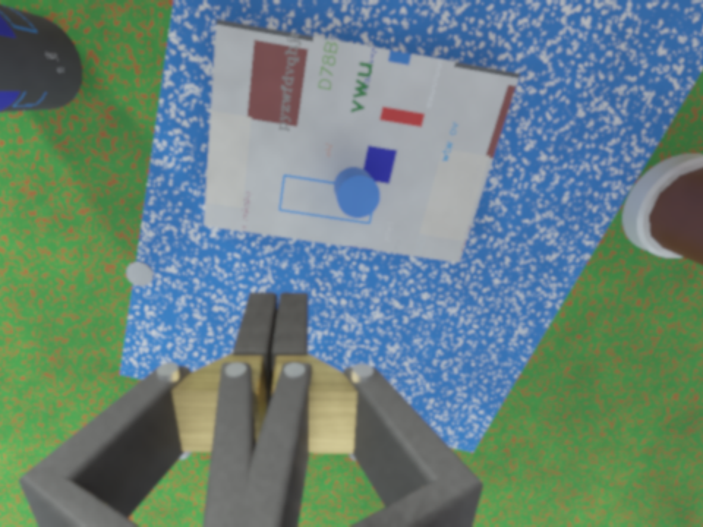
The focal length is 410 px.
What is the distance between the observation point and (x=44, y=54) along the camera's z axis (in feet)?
0.812

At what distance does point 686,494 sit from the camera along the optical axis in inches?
22.11

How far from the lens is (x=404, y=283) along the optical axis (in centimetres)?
40.2

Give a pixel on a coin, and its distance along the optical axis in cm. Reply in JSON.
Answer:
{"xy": [139, 274], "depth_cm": 36.5}

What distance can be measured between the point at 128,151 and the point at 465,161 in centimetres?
27.9

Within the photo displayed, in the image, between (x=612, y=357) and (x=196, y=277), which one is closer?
(x=196, y=277)

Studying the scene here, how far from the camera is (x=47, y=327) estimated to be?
1.236ft

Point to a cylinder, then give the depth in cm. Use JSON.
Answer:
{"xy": [356, 192], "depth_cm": 29.9}

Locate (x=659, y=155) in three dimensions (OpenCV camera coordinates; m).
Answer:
(0.262, -0.093, 0.382)

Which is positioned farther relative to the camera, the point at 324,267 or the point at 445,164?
the point at 324,267

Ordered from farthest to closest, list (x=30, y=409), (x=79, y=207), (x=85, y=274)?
(x=30, y=409)
(x=85, y=274)
(x=79, y=207)

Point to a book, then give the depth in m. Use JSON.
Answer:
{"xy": [343, 122], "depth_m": 0.315}

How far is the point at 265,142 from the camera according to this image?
314mm

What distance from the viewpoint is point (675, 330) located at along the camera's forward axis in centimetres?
45.8

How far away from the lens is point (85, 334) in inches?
15.14

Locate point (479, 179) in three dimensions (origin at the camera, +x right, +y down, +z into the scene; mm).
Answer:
(103, -69, 346)

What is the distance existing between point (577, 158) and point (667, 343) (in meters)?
0.236

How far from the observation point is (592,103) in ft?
1.170

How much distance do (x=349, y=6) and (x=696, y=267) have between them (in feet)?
1.325

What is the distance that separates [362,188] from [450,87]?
10.3 centimetres
